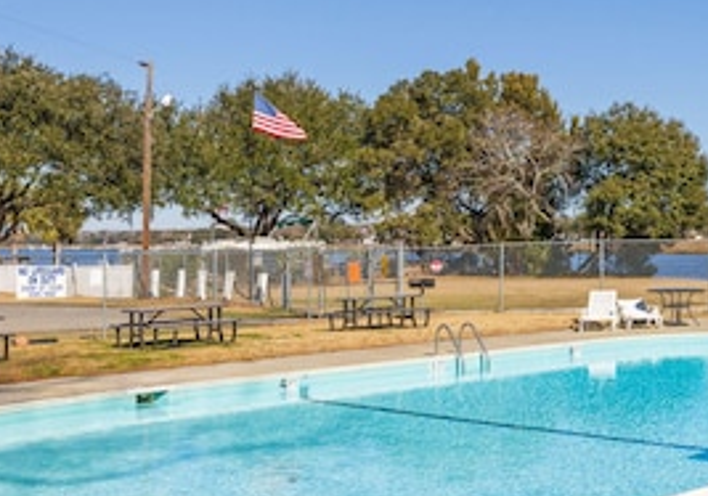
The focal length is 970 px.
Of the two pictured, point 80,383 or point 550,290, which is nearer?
point 80,383

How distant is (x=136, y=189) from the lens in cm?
4816

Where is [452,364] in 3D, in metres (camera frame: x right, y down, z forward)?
(1.67, 1.97, 16.25)

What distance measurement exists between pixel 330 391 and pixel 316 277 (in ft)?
51.4

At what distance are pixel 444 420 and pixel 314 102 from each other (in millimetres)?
36008

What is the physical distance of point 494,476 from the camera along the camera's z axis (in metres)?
9.64

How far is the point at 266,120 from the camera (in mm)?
25628

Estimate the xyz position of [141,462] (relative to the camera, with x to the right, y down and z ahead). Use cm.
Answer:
(-228, 232, 1059)

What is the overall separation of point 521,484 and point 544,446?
1583mm

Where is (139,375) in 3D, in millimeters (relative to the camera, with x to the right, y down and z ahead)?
(-3109, 1854, 14269)

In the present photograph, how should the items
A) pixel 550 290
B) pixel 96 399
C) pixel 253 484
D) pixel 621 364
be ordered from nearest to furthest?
pixel 253 484, pixel 96 399, pixel 621 364, pixel 550 290

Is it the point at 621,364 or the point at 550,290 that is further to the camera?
the point at 550,290

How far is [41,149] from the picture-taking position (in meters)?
46.4

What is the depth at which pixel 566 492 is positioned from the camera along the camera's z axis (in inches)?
354

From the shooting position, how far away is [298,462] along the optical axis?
34.6 feet

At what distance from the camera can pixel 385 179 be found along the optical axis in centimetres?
5082

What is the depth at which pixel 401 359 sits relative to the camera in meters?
15.9

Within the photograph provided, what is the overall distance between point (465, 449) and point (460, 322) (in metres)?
11.1

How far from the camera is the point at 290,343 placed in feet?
58.8

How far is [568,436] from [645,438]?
891mm

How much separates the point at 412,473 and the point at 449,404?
3.80 meters

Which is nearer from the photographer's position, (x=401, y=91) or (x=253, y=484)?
(x=253, y=484)

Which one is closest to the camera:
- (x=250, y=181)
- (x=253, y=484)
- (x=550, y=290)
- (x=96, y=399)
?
(x=253, y=484)
